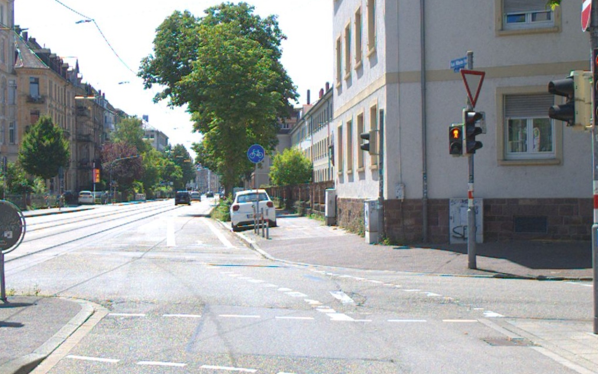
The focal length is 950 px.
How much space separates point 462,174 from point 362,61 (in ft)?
19.3

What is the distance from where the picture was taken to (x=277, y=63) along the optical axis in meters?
66.0

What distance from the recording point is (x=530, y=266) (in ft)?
62.8

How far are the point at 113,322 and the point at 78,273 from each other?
6.48 metres

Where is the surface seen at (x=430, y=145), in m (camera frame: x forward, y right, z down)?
(24.13, 3.27, -0.98)

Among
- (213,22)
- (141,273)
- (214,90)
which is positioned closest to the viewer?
(141,273)

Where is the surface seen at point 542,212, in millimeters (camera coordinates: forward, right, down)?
(23276, 5801, 572)

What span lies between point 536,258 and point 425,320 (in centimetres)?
905

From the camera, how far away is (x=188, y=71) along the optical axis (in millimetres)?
61007

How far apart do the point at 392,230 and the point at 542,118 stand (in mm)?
4439

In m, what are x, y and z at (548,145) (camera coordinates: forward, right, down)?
(23.54, 6.01, -0.95)

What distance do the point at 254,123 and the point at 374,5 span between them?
27795mm

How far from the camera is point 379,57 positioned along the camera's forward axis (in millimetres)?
25317

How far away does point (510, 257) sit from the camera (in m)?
20.6

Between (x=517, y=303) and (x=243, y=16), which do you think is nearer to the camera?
(x=517, y=303)

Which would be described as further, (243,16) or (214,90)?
(243,16)

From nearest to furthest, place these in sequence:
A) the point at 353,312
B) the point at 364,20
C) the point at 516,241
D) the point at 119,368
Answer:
the point at 119,368 → the point at 353,312 → the point at 516,241 → the point at 364,20

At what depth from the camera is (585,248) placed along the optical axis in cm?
2144

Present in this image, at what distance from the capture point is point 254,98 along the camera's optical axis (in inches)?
2054

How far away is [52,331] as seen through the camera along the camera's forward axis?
10.2 metres

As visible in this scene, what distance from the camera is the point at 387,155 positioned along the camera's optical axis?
24313 millimetres

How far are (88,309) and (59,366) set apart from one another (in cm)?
343

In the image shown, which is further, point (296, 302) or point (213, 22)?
point (213, 22)
